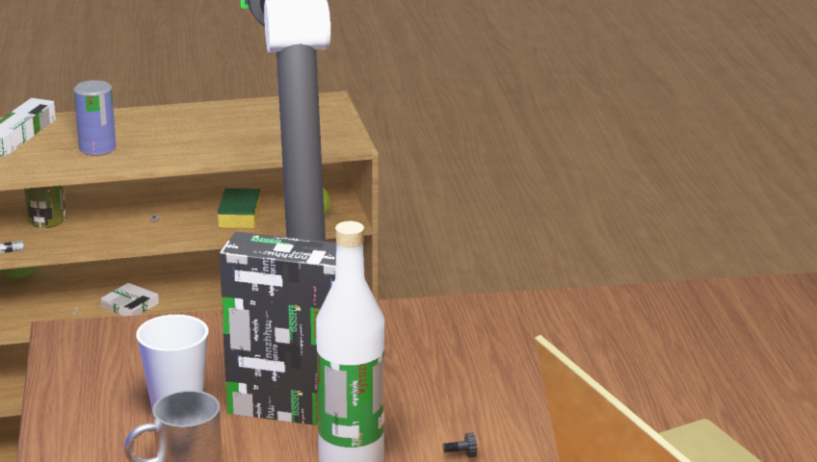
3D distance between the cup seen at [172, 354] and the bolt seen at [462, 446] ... 1.2 ft
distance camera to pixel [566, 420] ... 6.0 ft
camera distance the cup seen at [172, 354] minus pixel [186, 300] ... -3.9 ft
